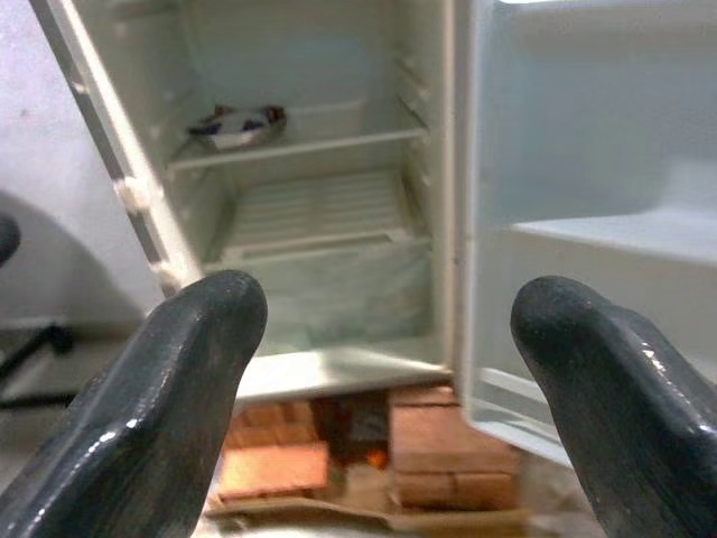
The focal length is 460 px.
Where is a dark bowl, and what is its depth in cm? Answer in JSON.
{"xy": [238, 123], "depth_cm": 66.5}
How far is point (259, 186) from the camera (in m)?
0.899
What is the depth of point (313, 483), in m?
0.821
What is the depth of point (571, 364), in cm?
8.2
